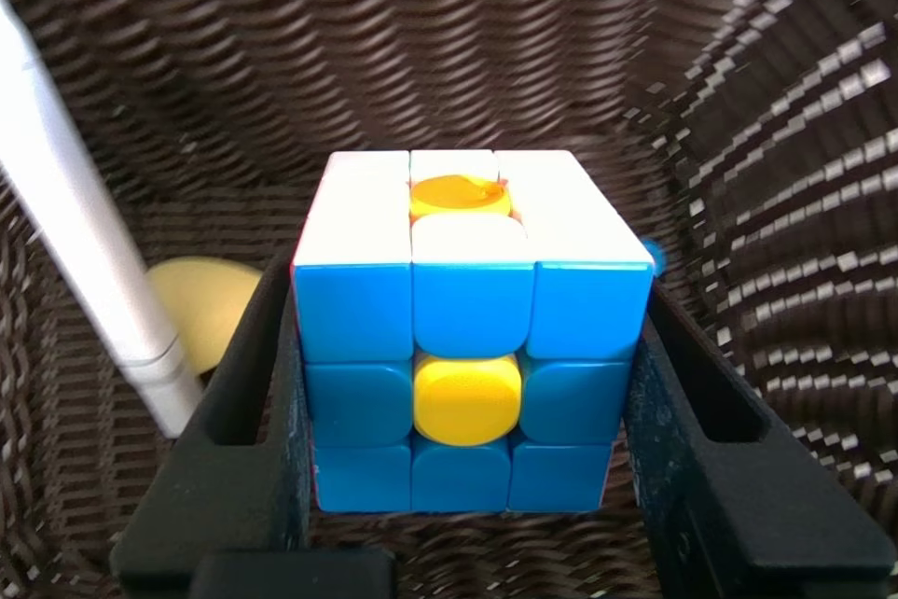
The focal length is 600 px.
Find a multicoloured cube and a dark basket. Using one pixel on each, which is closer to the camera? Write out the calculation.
Multicoloured cube: pixel (472, 302), depth ≈ 10.5 cm
Dark basket: pixel (763, 78), depth ≈ 15.8 cm
Comparison: 10.5 < 15.8
Answer: multicoloured cube
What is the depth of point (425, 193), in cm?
12.6
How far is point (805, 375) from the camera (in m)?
0.158
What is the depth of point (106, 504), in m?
0.197
